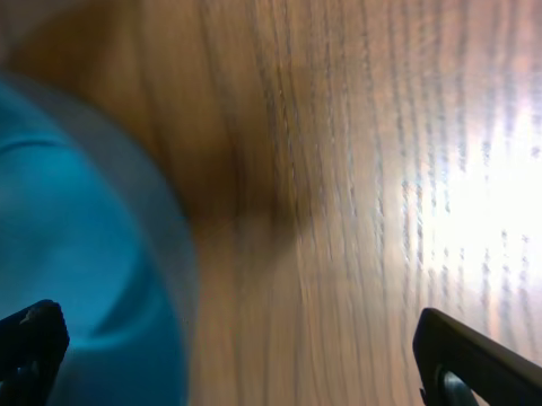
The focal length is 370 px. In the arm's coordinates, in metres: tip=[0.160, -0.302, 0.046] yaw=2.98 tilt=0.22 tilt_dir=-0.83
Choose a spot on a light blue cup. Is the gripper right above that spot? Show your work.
Light blue cup: pixel (28, 212)
Where the gripper would land: (259, 247)
Error right in the picture ≈ -0.102 m
Error up in the picture ≈ 0.010 m
Picture right, in the arm's axes = (cos(yaw), sin(yaw)) = (cos(2.98), sin(2.98)) = (-0.987, 0.161)
Picture up, in the arm's axes = (-sin(yaw), cos(yaw)) = (-0.161, -0.987)
Move = error right × picture right + error up × picture up = -0.102 × (-0.987, 0.161) + 0.010 × (-0.161, -0.987) = (0.099, -0.026) m
New position = tip + move = (0.160, -0.302) + (0.099, -0.026) = (0.259, -0.328) m
Distance to move = √(0.099² + (-0.026)²) = 0.102 m
Lined up (within 0.02 m)? 0.102 ≥ 0.02, so no
